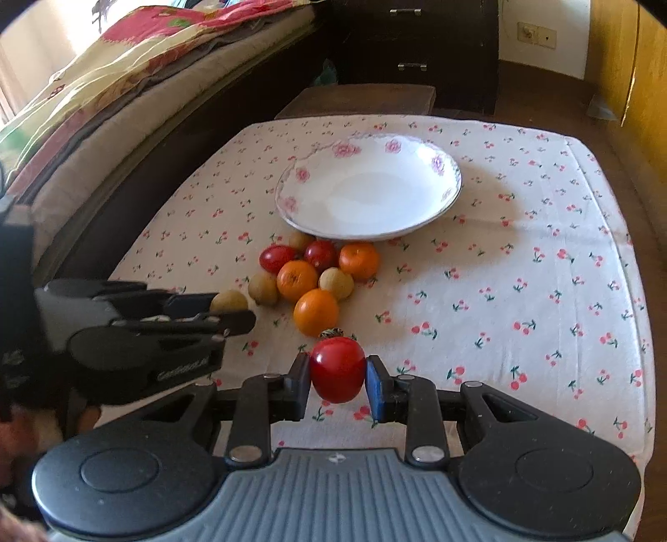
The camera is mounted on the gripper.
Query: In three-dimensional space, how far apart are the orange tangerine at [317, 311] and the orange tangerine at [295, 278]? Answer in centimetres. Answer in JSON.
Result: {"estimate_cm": 4}
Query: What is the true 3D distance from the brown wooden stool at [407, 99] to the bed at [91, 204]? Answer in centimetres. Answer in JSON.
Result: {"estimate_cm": 53}
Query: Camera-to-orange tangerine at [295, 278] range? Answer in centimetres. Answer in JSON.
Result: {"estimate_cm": 24}
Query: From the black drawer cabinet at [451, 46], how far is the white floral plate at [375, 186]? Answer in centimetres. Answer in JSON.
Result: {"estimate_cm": 78}
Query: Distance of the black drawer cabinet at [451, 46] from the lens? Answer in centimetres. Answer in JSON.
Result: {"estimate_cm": 68}
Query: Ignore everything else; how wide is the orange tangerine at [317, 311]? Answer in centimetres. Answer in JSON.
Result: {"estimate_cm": 3}
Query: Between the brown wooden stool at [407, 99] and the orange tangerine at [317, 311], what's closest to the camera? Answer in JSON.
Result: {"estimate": "orange tangerine"}
